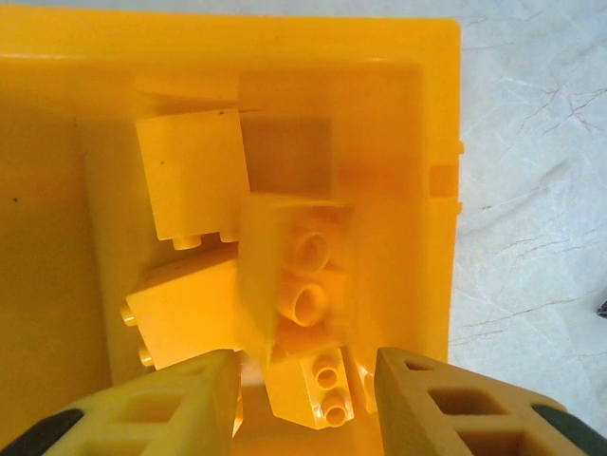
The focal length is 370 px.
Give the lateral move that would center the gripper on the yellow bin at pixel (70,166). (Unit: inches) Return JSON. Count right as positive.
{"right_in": -3.4}
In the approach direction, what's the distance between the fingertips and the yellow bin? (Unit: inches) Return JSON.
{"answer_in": 2.5}
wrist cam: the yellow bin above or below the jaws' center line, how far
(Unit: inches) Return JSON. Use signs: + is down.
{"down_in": -1.3}
